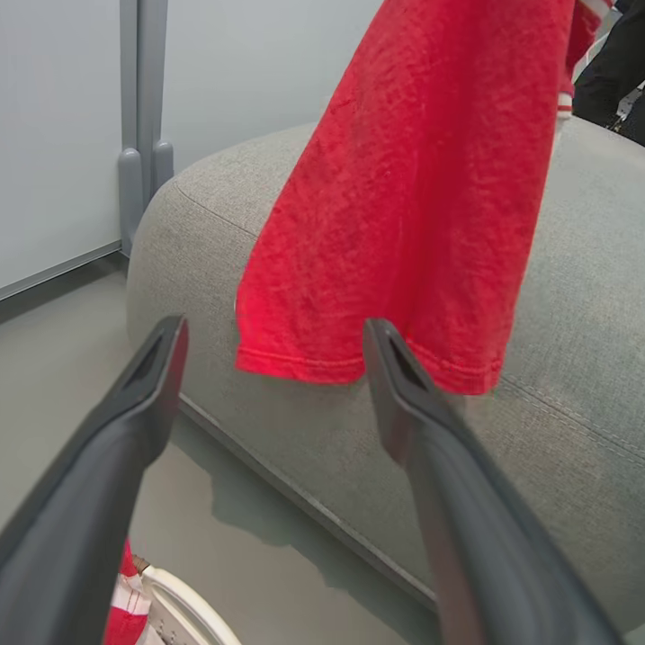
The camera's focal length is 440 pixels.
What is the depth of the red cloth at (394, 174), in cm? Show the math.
Actual size ≈ 14.5 cm
Edges: (306, 148), (536, 216)
Size in pixels = sqrt((536 - 306)^2 + (216 - 148)^2) = 240 px
Distance = focal length * actual size / size in pixels = 440 * 14.5 / 240 = 26.6 cm
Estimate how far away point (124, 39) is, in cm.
57.6
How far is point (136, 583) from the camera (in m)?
0.31
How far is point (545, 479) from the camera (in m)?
0.28
